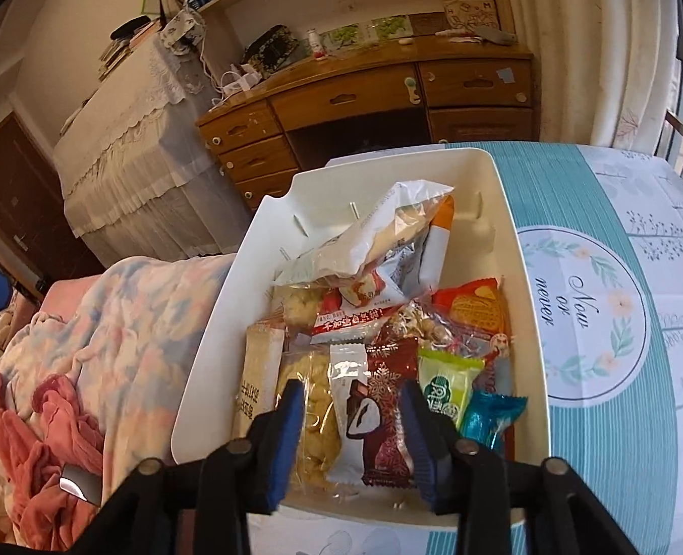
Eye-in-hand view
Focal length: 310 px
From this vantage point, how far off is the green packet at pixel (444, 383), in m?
~0.160 m
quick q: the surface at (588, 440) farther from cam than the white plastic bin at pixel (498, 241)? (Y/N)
N
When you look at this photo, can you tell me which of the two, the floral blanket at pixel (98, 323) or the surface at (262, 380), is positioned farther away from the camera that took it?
the floral blanket at pixel (98, 323)
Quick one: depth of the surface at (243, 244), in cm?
~28.8 cm
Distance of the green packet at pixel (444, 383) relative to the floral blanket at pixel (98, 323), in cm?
~97.5 cm
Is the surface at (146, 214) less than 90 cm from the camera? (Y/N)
N
